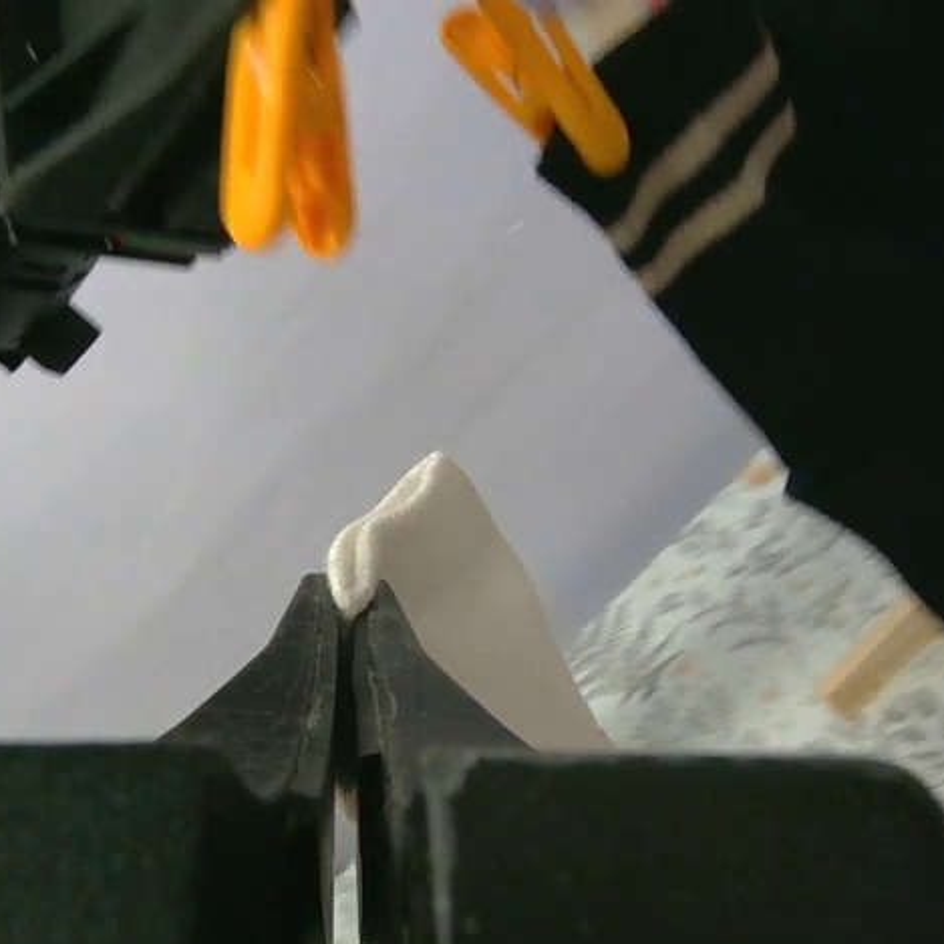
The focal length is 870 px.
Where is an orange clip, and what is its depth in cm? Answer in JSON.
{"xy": [284, 139], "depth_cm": 14.9}
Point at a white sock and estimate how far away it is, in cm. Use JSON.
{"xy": [425, 544], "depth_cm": 15.0}
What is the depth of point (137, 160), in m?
0.188
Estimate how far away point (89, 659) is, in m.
0.715
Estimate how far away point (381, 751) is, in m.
0.079
